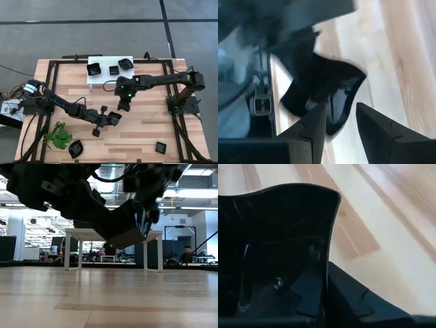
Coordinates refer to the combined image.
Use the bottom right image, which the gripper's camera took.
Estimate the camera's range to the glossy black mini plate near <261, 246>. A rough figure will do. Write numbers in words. five inches
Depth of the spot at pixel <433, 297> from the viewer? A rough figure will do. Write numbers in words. eight inches
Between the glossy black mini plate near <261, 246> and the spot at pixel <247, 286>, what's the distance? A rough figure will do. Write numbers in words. one inch
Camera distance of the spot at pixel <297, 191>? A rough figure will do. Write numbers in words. five inches
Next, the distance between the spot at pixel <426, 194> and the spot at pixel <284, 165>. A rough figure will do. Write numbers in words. eight inches
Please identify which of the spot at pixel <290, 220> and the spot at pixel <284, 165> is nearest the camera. the spot at pixel <290, 220>
